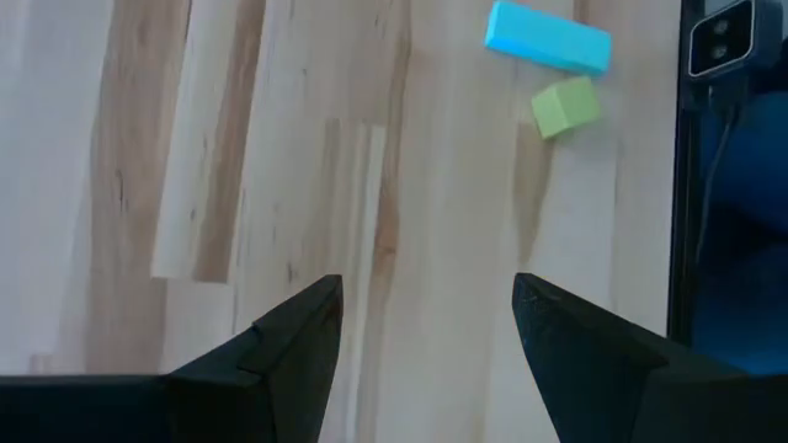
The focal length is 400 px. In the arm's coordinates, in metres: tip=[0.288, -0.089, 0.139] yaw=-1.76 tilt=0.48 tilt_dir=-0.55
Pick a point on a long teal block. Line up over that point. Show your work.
Long teal block: pixel (534, 36)
Where the gripper would land: (370, 276)
Gap right in the image ≈ 0.115 m
Gap up in the image ≈ 0.168 m
Image right, in the arm's axes = (cos(yaw), sin(yaw)) = (cos(-1.76), sin(-1.76)) = (-0.188, -0.982)
Image up, in the arm's axes = (-sin(yaw), cos(yaw)) = (0.982, -0.188)
Move = gap right × image right + gap up × image up = 0.115 × (-0.188, -0.982) + 0.168 × (0.982, -0.188) = (0.143, -0.145) m
Goal = tip + move = (0.288, -0.089) + (0.143, -0.145) = (0.431, -0.234) m
Length of the move = √(0.143² + (-0.145)²) = 0.204 m
Lined up before moving (within 0.02 m)? 0.204 ≥ 0.02, so no
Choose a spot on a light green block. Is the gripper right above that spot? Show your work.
Light green block: pixel (564, 103)
Where the gripper would land: (370, 276)
Gap right in the image ≈ 0.127 m
Gap up in the image ≈ 0.114 m
Image right, in the arm's axes = (cos(yaw), sin(yaw)) = (cos(-1.76), sin(-1.76)) = (-0.188, -0.982)
Image up, in the arm's axes = (-sin(yaw), cos(yaw)) = (0.982, -0.188)
Move = gap right × image right + gap up × image up = 0.127 × (-0.188, -0.982) + 0.114 × (0.982, -0.188) = (0.088, -0.146) m
Goal = tip + move = (0.288, -0.089) + (0.088, -0.146) = (0.376, -0.235) m
Length of the move = √(0.088² + (-0.146)²) = 0.170 m
Lined up (within 0.02 m)? 0.170 ≥ 0.02, so no
